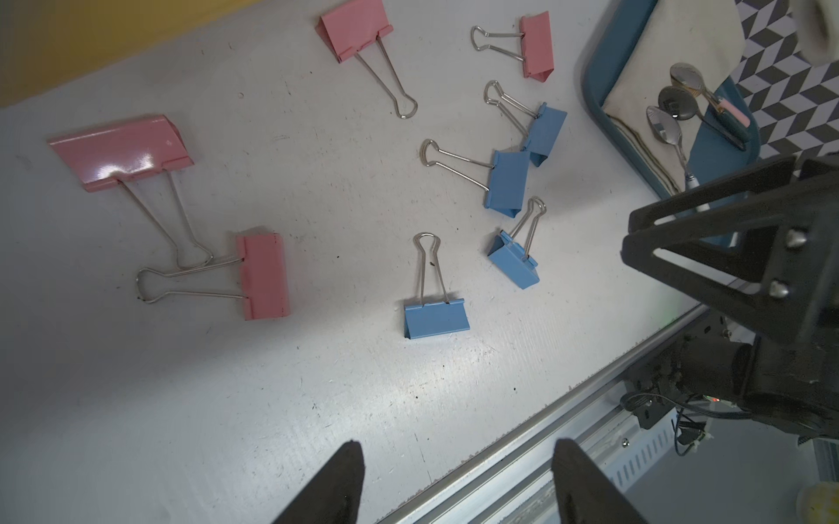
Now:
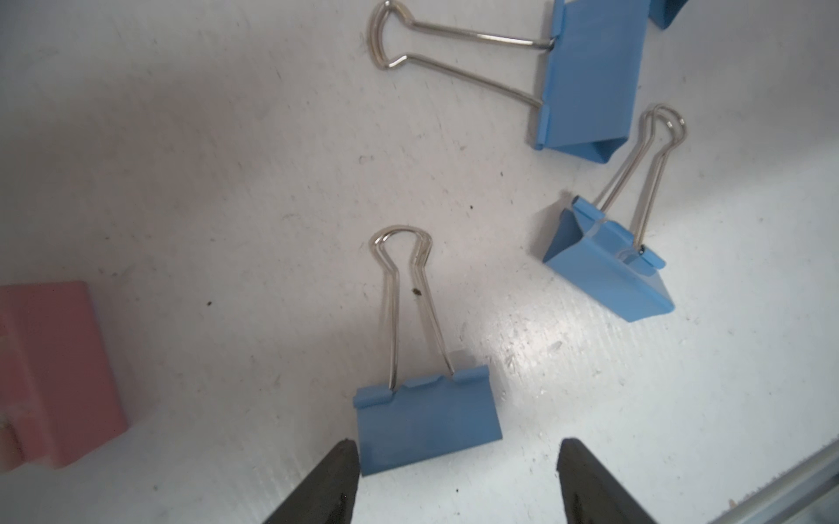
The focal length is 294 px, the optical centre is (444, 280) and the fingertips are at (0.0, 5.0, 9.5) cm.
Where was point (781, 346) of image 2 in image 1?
[589, 311]
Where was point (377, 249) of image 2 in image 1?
[416, 242]
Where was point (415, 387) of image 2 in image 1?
[431, 306]
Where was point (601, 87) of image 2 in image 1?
[512, 187]
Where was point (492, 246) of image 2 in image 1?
[465, 247]
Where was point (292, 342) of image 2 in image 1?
[374, 280]
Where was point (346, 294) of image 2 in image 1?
[400, 261]
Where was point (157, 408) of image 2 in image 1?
[305, 305]
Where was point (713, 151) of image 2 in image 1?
[558, 220]
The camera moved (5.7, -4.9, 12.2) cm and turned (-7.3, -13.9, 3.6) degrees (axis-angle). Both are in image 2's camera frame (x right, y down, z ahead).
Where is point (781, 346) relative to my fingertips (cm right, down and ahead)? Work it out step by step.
Match in image 1: (589, 311)
Lens distortion: small
Without the rotation = (589, 311) rotated by (7.3, 13.9, -3.6) degrees = (692, 262)
Shift in x = 692 − 781 = -89 px
Pixels from centre = 692 − 444 = 248 px
Depth = (focal length × move right − pixels from centre × move ahead) / shift = (294 × 5.7 − 248 × 12.2) / (-89) = (1675.8 − 3025.6) / (-89) = -1349.8 / (-89) = 15.2 cm
Right of the camera ≈ 17.5 cm
Down from the camera ≈ 3.1 cm
From the fingertips = (right, down, depth) − fingertips = (17.5, 3.1, 15.2) − (0.0, 5.0, 9.5) = (17.5, -1.9, 5.7) cm
Between the fingers? no
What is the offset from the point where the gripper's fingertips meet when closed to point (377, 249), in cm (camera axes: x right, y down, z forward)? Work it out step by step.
Match in image 1: (416, 242)
Lens distortion: small
Without the rotation = (416, 242) rotated by (7.3, 13.9, -3.6) degrees = (484, 202)
Shift in x = 484 − 377 = 107 px
Pixels from centre = 484 − 444 = 40 px
Depth = (focal length × move right − pixels from centre × move ahead) / shift = (294 × 5.7 − 40 × 12.2) / 107 = (1675.8 − 488) / 107 = 1187.8 / 107 = 11.1 cm
Right of the camera = (x − centre x) × depth / focal length = (377 − 444) × 11.1 / 294 = -2.5 cm
Down from the camera = (y − centre y) × depth / focal length = (249 − 280) × 11.1 / 294 = -1.2 cm
From the fingertips = (right, down, depth) − fingertips = (-2.5, -1.2, 11.1) − (0.0, 5.0, 9.5) = (-2.5, -6.2, 1.6) cm
Between the fingers? no
